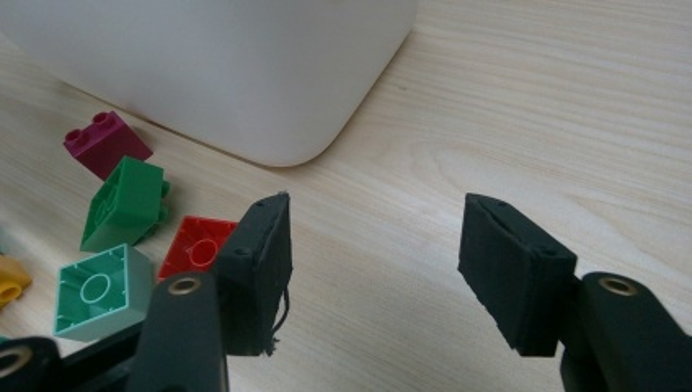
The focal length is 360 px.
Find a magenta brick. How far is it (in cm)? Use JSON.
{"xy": [106, 142], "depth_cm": 19.6}
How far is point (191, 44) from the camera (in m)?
0.13
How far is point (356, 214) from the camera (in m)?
0.18
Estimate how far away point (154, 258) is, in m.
0.18
